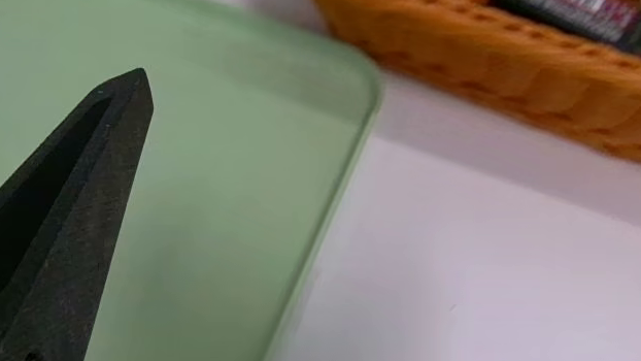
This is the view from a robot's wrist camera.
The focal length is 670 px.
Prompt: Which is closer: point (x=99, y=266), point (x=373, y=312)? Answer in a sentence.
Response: Of the two, point (x=99, y=266) and point (x=373, y=312), the one nearest the camera is point (x=99, y=266).

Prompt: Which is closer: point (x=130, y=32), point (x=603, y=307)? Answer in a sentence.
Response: Of the two, point (x=130, y=32) and point (x=603, y=307), the one nearest the camera is point (x=603, y=307).

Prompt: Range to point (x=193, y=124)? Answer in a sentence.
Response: From the lens, point (x=193, y=124) is about 34.9 cm away.

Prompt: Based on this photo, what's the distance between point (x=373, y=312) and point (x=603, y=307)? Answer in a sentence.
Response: The straight-line distance between point (x=373, y=312) and point (x=603, y=307) is 10.9 cm.

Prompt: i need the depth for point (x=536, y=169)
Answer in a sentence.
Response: The distance from the camera to point (x=536, y=169) is 35.2 cm.

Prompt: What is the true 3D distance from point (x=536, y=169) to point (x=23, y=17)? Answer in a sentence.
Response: As the crow flies, point (x=536, y=169) to point (x=23, y=17) is 29.8 cm.

